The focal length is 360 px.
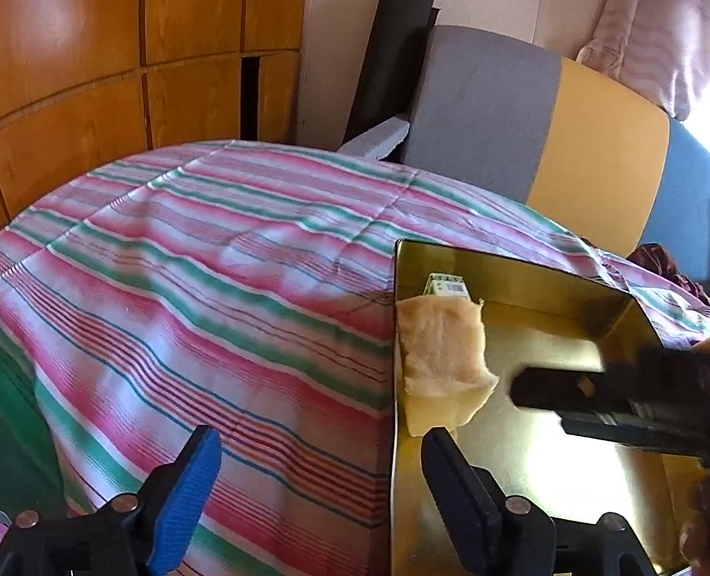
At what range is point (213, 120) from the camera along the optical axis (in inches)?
35.07

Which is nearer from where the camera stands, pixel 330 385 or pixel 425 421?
pixel 425 421

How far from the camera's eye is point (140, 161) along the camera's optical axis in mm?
533

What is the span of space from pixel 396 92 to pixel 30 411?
1.141 meters

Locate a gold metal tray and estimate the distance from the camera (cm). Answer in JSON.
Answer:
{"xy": [546, 463], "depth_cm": 21.1}

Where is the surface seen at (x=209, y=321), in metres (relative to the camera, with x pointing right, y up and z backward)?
(-0.116, -0.025, -0.271)

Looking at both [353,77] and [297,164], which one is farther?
[353,77]

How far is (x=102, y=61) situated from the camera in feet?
1.553

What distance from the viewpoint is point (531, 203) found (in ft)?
3.052

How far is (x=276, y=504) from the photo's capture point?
6.69 inches

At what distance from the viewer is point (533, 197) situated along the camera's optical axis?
0.923 meters

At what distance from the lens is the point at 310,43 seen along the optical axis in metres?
1.153

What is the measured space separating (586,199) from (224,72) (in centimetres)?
106.7

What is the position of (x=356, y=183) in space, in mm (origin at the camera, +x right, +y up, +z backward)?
(4, 152, -509)

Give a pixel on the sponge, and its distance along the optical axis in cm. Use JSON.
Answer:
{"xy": [443, 358], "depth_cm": 19.9}

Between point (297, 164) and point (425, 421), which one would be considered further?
point (297, 164)

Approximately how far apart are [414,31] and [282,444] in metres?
1.169

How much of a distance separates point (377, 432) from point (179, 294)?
0.656ft

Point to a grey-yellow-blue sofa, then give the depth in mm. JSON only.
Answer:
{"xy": [557, 122], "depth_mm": 814}

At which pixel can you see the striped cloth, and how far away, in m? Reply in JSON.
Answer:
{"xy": [204, 299], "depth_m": 0.289}

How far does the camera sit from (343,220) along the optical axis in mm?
423
